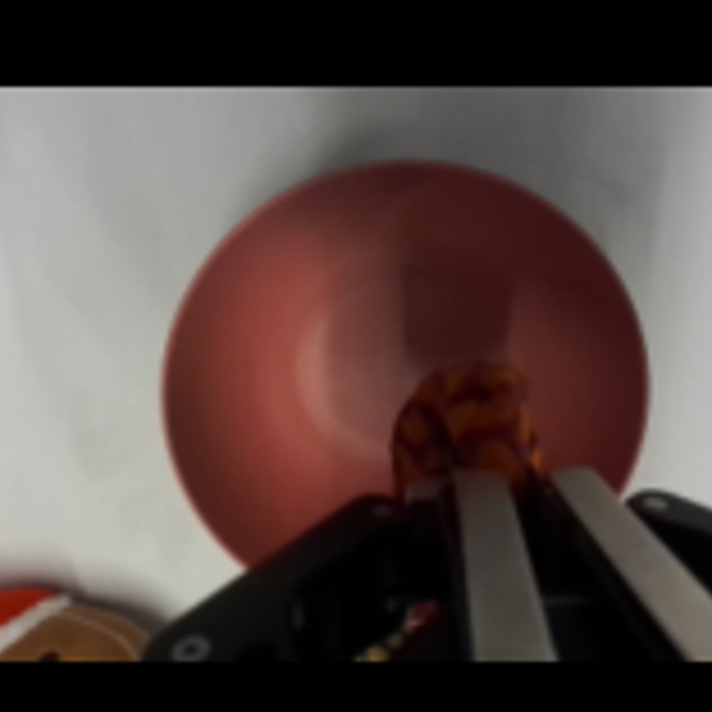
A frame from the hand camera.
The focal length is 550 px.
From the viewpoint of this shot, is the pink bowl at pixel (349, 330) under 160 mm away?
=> nope
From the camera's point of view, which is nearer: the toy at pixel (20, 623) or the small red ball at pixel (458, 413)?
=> the small red ball
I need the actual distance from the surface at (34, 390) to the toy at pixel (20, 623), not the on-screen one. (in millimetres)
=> around 105 mm
